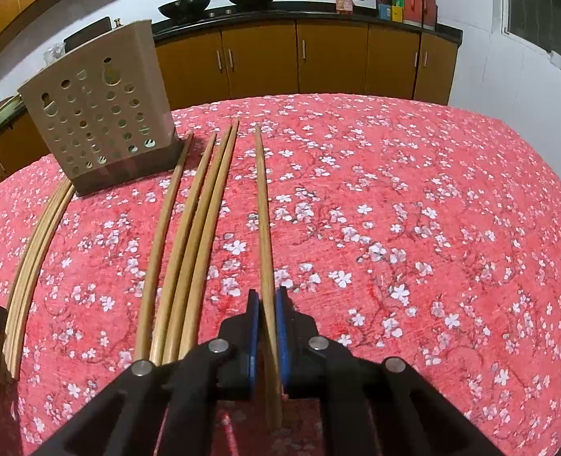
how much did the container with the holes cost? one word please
unknown
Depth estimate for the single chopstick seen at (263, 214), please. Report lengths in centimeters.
16.8 centimeters
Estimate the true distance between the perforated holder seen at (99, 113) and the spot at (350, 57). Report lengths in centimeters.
139.9 centimeters
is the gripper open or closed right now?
it's mostly closed, with just a narrow gap between its fingers.
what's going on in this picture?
a black gripper is reaching over a table with a pink floral cover, where several thin wooden sticks lie near a beige container full of holes, with brown cabinets behind.
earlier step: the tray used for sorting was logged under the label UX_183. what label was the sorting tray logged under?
it was logged under UX_183.
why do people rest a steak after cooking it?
so it keeps its juices
